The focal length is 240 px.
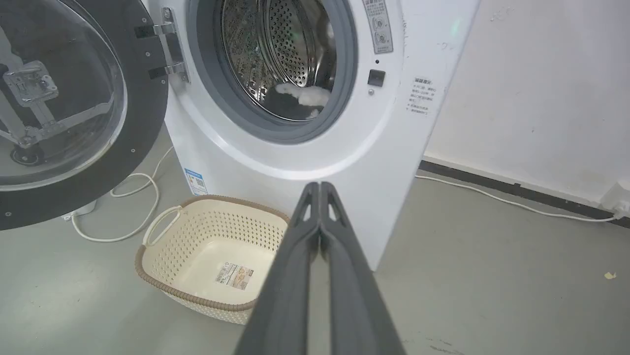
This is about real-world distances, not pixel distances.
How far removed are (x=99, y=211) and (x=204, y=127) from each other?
20.66 inches

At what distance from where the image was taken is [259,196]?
2.053 ft

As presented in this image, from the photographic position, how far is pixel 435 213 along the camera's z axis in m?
0.802

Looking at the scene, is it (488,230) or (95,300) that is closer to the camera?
(95,300)

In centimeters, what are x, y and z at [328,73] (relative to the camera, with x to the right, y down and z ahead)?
(4.7, -32.1, 75.5)

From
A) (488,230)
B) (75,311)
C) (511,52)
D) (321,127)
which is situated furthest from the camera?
(488,230)

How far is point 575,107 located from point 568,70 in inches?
4.39

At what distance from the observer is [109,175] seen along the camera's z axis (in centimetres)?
45.4

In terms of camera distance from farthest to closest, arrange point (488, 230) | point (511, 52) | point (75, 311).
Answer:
point (488, 230) → point (511, 52) → point (75, 311)

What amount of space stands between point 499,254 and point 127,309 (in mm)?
981

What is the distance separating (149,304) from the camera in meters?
0.549

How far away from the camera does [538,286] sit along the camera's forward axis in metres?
0.605

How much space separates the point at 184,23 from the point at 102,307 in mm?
648

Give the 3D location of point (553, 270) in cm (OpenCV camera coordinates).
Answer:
(67.4, 26.5, 63.9)

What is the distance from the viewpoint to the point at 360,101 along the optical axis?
0.386m

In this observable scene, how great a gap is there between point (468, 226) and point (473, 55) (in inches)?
20.51

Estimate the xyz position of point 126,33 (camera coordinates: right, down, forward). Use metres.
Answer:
(-0.320, -0.244, 0.398)

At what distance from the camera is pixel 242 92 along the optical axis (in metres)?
0.569

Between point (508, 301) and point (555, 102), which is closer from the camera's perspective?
point (508, 301)

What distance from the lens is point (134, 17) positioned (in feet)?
1.323

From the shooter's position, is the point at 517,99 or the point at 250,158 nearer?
the point at 250,158

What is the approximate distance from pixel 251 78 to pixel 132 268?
1.909 ft

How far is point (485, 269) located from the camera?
64.4 cm
